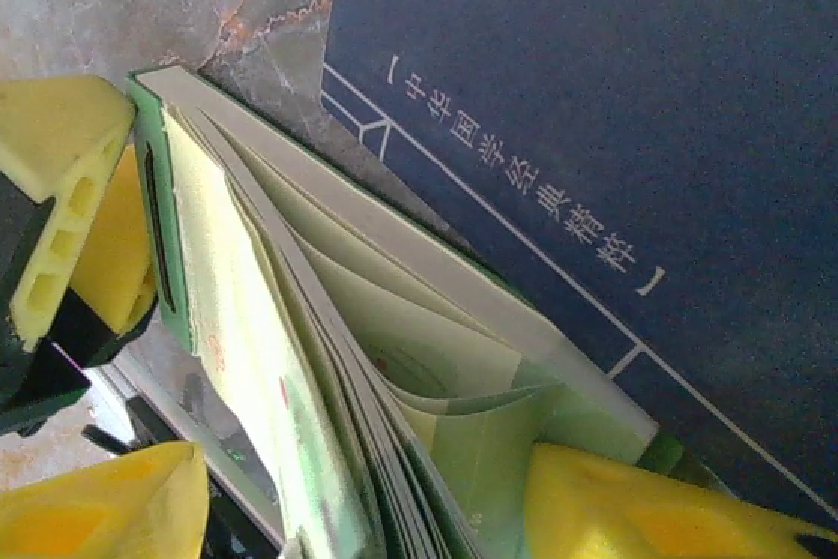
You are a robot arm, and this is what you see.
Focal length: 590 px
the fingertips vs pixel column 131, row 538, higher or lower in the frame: Higher.
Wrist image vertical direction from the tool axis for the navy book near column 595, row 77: Up.
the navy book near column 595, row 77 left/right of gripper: Right.
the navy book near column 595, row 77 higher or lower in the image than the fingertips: Higher.
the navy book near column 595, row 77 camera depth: 0.06 m.
